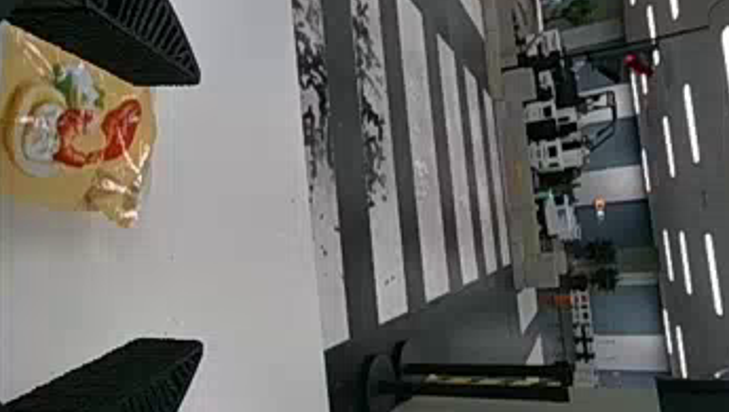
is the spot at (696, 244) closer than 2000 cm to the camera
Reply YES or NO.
YES
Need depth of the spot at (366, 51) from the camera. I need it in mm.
Approximately 2650 mm.
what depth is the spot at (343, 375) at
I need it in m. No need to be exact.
2.03 m.
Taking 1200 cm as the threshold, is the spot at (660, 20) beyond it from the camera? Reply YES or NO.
NO
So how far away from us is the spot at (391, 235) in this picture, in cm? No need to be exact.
That's 268 cm.
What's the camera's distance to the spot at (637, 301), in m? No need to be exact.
It's roughly 12.45 m from the lens.
